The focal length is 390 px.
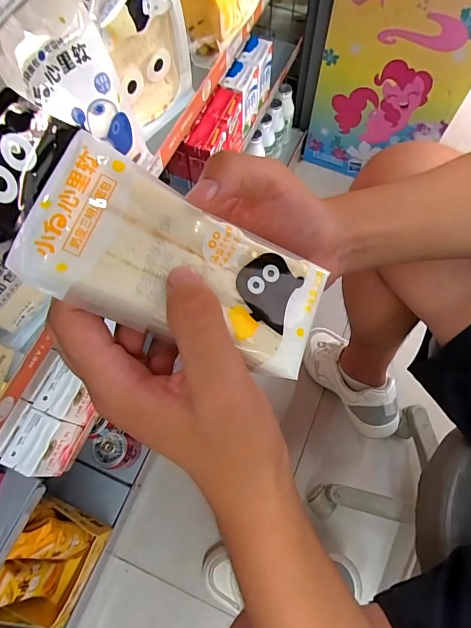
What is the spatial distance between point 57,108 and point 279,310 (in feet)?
0.872

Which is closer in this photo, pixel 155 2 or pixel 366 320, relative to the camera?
pixel 155 2

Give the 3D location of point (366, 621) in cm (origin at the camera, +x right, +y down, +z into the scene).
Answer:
(6.6, 15.5, 19.5)

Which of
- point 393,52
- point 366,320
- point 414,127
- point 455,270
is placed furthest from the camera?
point 414,127

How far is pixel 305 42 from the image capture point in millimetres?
867

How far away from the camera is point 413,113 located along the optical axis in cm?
87.9

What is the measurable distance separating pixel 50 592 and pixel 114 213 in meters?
0.690

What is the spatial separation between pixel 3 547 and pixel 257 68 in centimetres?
77.4

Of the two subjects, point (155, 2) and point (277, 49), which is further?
point (277, 49)

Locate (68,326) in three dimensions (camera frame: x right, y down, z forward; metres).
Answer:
(-0.074, 0.005, 0.173)

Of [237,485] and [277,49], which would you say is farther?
[277,49]

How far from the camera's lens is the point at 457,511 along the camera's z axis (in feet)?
1.431

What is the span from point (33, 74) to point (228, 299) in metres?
0.256

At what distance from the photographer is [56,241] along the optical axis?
163mm

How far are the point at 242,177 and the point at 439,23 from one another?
2.564ft

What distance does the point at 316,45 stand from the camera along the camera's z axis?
0.869 meters

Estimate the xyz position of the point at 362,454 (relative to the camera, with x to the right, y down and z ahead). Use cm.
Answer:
(26.9, 29.6, 82.2)

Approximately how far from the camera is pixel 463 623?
11.16 inches

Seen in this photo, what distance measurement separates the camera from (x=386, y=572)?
72.4 centimetres

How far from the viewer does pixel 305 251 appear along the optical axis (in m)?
0.239

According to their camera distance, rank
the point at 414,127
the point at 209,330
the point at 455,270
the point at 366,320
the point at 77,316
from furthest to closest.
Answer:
the point at 414,127
the point at 366,320
the point at 455,270
the point at 77,316
the point at 209,330

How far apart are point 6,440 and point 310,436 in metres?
0.575

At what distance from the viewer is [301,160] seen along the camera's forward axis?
1124 mm
